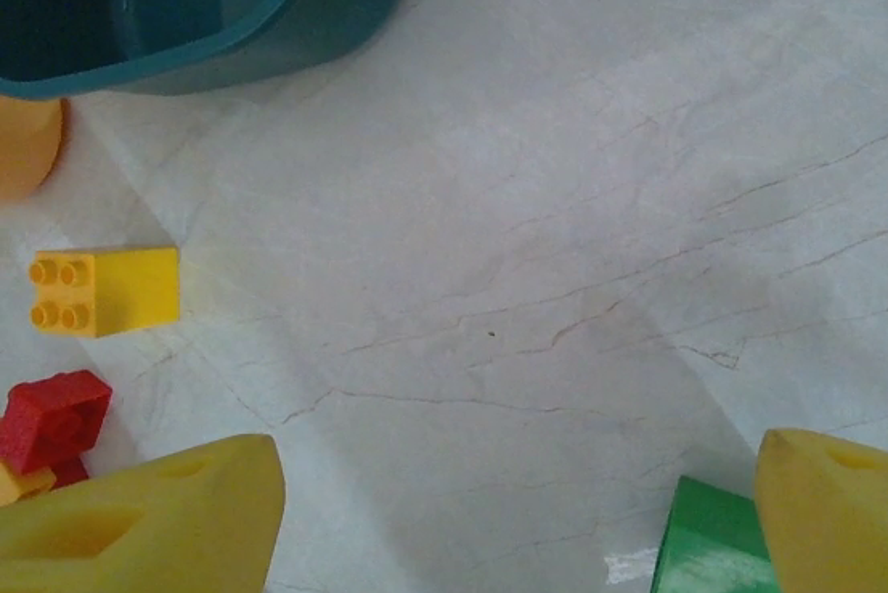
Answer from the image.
<question>To tow the yellow brick near (93,293) further from the centre of the photo, which side of it should the rope be tied to, left or right?</question>
<answer>left</answer>
<question>If a plan requires the yellow brick near (93,293) to be right of the gripper in the camera view, is that requirement met?</question>
<answer>no</answer>
